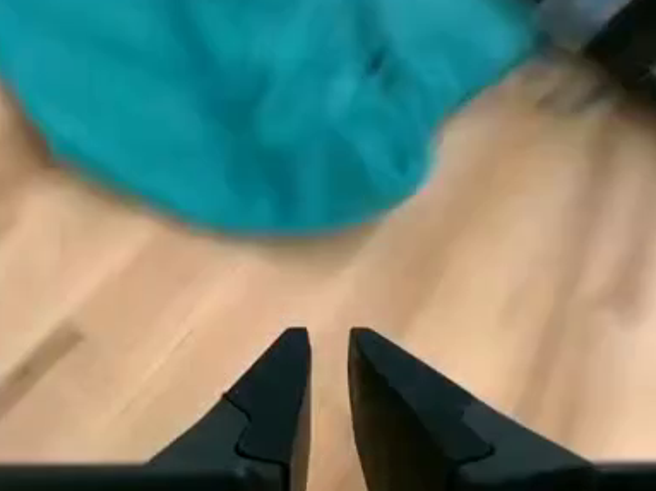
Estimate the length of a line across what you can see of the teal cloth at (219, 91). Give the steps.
Actual size ≈ 25.3 cm
Opposite edges: (12, 91), (477, 91)
Apparent size = 477 - 12 = 465 px
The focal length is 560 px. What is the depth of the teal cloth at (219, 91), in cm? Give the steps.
Distance from the camera = focal length · actual size / apparent size = 560 · 25.3 / 465 = 30.5 cm
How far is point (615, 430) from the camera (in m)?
0.277
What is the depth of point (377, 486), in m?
0.087
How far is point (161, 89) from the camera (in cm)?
27.1
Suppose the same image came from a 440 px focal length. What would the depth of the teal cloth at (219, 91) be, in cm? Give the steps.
Distance from the camera = focal length · actual size / apparent size = 440 · 25.3 / 465 = 23.9 cm
